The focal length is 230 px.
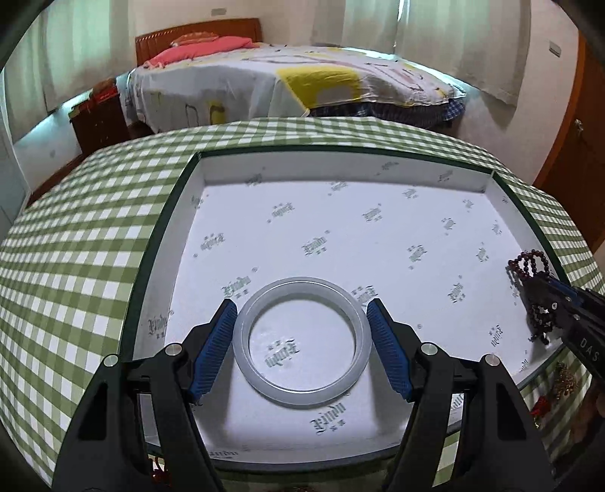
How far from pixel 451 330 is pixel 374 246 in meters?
0.080

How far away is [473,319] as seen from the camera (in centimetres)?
12.4

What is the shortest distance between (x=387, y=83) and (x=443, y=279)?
610mm

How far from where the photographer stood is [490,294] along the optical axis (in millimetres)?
136

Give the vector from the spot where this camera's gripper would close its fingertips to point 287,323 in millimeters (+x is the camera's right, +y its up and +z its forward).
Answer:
(-8, -8, -8)

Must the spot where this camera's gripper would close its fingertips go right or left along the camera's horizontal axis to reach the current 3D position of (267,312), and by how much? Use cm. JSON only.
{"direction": "left", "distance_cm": 2.0}

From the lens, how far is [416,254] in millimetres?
158

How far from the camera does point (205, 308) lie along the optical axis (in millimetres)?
125

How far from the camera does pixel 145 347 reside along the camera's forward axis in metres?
0.089

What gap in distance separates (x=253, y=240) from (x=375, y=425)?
13.8 cm

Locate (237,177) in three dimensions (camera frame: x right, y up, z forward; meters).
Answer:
(-0.059, 0.060, 0.198)

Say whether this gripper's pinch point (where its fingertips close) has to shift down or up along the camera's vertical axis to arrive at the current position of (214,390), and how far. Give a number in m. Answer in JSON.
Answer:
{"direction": "down", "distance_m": 0.039}

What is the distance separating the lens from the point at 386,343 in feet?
0.280

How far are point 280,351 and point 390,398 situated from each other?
2.56 inches

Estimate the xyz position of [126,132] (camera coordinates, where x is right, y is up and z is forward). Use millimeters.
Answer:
(-1430, 903, 1315)

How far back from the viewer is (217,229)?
0.542ft

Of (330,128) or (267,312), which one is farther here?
(330,128)

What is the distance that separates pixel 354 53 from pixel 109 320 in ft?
5.376

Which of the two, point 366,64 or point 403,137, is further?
point 366,64

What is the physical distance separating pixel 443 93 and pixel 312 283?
128.0 cm

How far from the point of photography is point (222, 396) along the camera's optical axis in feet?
0.307

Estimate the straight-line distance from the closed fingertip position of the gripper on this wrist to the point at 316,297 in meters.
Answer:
0.009

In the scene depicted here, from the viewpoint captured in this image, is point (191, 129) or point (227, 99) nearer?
point (191, 129)

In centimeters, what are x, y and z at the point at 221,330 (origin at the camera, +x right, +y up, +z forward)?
(-3.6, -3.7, 9.2)

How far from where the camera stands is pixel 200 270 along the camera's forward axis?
0.141 meters

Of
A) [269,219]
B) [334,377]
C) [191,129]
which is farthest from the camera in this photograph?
[191,129]

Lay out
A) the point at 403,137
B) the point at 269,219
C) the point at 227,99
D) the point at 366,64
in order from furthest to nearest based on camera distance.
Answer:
the point at 366,64 → the point at 227,99 → the point at 403,137 → the point at 269,219
